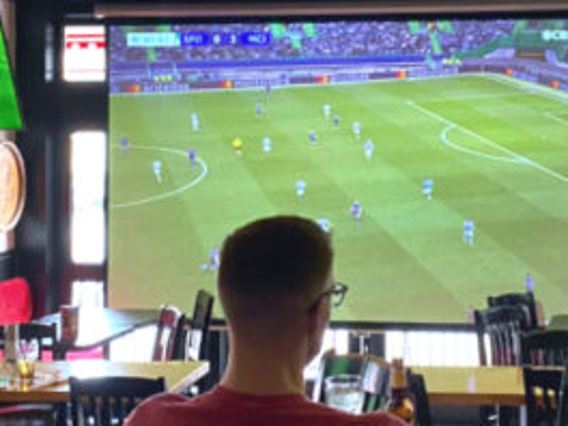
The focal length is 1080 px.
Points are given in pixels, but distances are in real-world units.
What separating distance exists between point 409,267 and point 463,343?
670 mm

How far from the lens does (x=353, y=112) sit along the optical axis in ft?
25.2

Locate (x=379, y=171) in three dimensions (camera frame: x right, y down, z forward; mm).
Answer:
(679, -296, 7650)

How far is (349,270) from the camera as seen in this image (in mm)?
7625

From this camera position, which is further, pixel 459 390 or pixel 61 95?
pixel 61 95

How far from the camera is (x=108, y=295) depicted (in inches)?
315

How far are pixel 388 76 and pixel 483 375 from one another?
338 cm

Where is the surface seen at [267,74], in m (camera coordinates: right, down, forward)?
(-0.10, -0.98, 7.80)

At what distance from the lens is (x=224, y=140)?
7.89 meters

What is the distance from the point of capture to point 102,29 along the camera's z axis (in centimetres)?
804

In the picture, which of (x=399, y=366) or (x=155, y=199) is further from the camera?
(x=155, y=199)

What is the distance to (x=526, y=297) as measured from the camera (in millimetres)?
6612

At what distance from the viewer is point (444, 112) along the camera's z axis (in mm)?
7534

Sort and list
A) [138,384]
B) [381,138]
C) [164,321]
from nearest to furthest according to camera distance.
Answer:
[138,384] < [164,321] < [381,138]

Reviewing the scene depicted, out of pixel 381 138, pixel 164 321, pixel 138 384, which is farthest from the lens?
pixel 381 138

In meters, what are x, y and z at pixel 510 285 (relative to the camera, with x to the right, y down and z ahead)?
(1.57, 0.50, 7.37)

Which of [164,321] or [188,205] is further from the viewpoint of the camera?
[188,205]

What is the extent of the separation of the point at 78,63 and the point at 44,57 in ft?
0.78

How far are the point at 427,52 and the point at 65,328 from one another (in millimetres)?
3215

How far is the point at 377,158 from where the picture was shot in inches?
302

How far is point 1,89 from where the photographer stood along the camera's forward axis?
6.85 metres

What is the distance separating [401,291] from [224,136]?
1.69m

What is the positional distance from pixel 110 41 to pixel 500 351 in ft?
12.4
